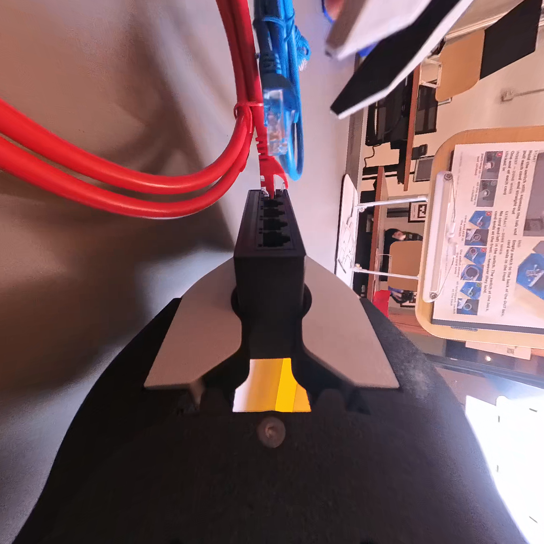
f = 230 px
Depth check: which is nearer the camera, the spot at [300, 144] or the switch at pixel [269, 282]? The switch at pixel [269, 282]
what depth is the spot at [14, 212] at Around 6.9 cm
What is the range offset of the spot at [240, 210] behind the spot at [62, 420]? Around 8.2 cm
What distance is there between the spot at [14, 212] and the switch at pixel [269, 282]? Around 8.0 cm
the depth at the spot at [396, 372]? Around 6.6 cm
If I'm looking through this camera, how far away is the spot at [539, 438]? Around 44.7 cm
